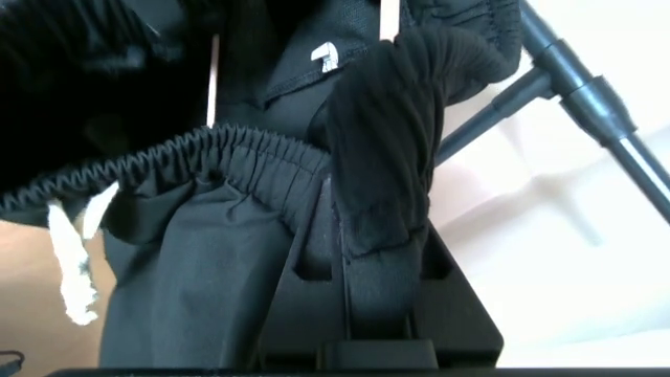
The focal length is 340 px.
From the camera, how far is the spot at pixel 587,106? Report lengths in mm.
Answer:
259 millimetres
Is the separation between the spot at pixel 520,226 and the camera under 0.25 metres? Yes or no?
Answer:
no
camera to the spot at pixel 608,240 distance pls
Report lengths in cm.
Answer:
49.4 centimetres
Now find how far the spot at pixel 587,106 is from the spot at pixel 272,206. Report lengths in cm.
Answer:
25.7 centimetres
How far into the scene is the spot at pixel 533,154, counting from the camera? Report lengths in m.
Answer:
0.548 metres
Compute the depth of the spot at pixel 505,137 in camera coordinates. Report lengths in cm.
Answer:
55.3 centimetres
